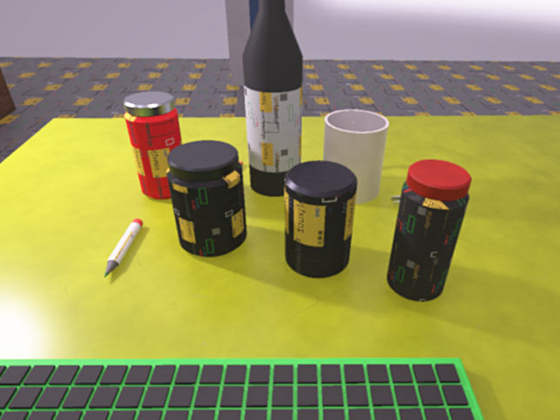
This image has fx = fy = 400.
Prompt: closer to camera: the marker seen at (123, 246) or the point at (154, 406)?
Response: the point at (154, 406)

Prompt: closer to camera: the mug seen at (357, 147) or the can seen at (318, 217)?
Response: the can

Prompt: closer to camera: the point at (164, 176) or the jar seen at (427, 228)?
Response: the jar seen at (427, 228)

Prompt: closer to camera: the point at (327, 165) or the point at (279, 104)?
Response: the point at (327, 165)

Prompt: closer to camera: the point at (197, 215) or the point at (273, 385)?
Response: the point at (273, 385)

